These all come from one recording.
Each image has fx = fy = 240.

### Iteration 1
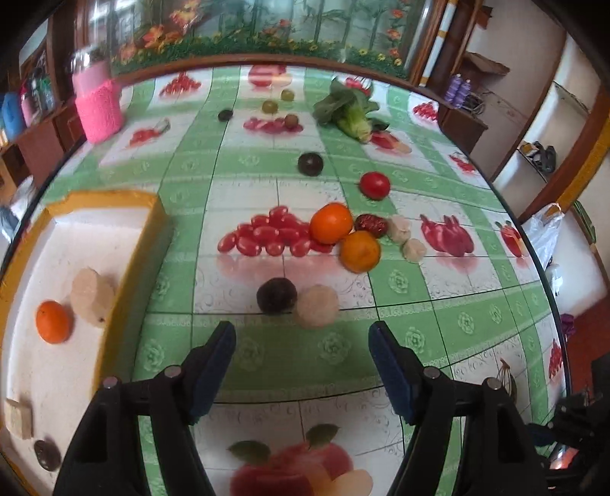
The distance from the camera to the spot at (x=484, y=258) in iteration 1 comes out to 9.0 in.
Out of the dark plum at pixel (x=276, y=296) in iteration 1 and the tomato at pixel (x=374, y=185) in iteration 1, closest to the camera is the dark plum.

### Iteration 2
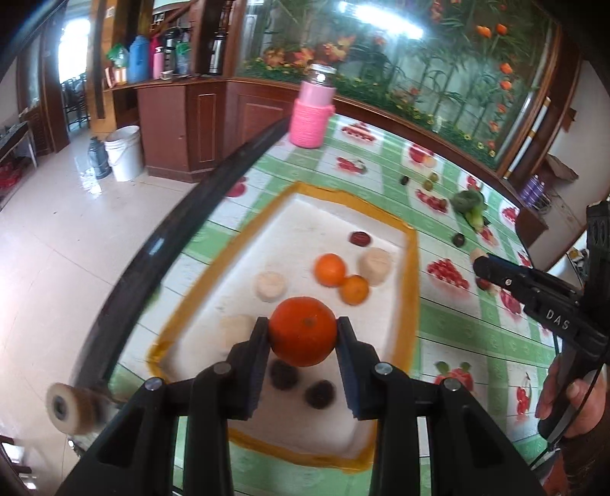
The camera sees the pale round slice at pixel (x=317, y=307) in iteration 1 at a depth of 5.8 in.
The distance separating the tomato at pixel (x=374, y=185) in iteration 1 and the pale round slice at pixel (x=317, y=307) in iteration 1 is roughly 5.7 in.
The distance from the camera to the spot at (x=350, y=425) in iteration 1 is 4.8 in.
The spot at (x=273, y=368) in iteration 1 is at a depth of 5.4 in.
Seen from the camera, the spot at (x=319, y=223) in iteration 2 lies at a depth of 12.5 in.
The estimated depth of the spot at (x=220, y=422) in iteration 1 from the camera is 4.4 in.
